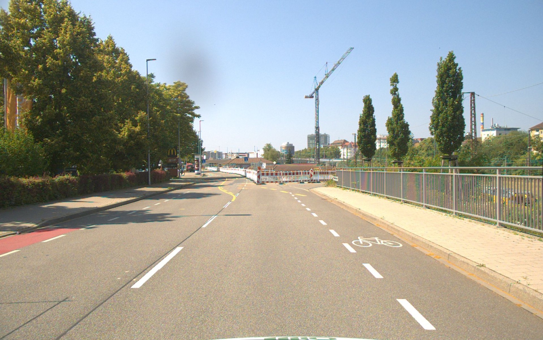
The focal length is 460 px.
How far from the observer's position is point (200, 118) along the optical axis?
2763 inches

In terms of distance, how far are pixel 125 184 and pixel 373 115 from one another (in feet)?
59.0

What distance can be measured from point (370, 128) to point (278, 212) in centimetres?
1795

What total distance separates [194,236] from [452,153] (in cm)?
1349

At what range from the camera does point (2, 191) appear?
16.2 m

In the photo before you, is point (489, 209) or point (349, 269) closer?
point (349, 269)

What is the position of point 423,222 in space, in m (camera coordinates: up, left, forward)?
(-1.33, -3.71, 11.50)

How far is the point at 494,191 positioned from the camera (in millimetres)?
10706

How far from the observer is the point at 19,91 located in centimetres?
2358

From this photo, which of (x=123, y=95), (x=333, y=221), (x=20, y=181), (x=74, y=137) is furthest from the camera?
(x=123, y=95)

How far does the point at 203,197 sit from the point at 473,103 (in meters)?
43.6

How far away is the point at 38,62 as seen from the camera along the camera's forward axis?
24.0 metres

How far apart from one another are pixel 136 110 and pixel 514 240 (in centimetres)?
3385

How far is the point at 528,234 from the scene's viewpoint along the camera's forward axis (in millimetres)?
9029

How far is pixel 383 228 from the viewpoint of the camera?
11.7m

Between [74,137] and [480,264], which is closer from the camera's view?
[480,264]

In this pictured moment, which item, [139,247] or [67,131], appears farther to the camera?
[67,131]

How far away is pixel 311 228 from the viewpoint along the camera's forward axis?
38.2ft

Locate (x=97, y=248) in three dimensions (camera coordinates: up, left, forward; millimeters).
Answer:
(-1525, 3511, 8987)

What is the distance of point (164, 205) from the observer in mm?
19553

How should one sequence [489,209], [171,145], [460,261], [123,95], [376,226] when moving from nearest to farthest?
[460,261] < [489,209] < [376,226] < [123,95] < [171,145]

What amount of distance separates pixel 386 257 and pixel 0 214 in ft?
42.6

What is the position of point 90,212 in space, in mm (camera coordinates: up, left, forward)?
(-1566, 6720, 16559)
